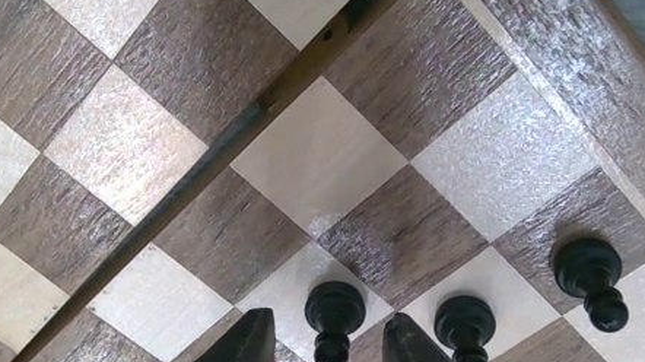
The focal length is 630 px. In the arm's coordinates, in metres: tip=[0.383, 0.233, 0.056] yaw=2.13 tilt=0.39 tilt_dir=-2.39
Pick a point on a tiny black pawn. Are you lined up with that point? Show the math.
Tiny black pawn: at (333, 302)
Where the gripper would land: (327, 297)
Offset right in the image ≈ 0.001 m
Offset up in the image ≈ -0.002 m
Image right, in the arm's axes = (cos(yaw), sin(yaw)) = (cos(2.13), sin(2.13)) = (-0.531, 0.848)
Image up, in the arm's axes = (-sin(yaw), cos(yaw)) = (-0.848, -0.531)
Move = offset right × image right + offset up × image up = 0.001 × (-0.531, 0.848) + (-0.002) × (-0.848, -0.531) = (0.001, 0.002) m
Target = tip + move = (0.383, 0.233) + (0.001, 0.002) = (0.384, 0.235) m
Distance to move = √(0.001² + 0.002²) = 0.002 m
Lined up (within 0.02 m)? 0.002 < 0.02, so yes
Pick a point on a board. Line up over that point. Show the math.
Board: at (483, 133)
Where the gripper would land: (327, 297)
Offset right in the image ≈ 0.034 m
Offset up in the image ≈ 0.043 m
Image right, in the arm's axes = (cos(yaw), sin(yaw)) = (cos(2.13), sin(2.13)) = (-0.531, 0.848)
Image up, in the arm's axes = (-sin(yaw), cos(yaw)) = (-0.848, -0.531)
Move = offset right × image right + offset up × image up = 0.034 × (-0.531, 0.848) + 0.043 × (-0.848, -0.531) = (-0.055, 0.006) m
Target = tip + move = (0.383, 0.233) + (-0.055, 0.006) = (0.328, 0.239) m
Distance to move = √((-0.055)² + 0.006²) = 0.055 m
Lined up before the move (within 0.02 m)? 0.055 ≥ 0.02, so no
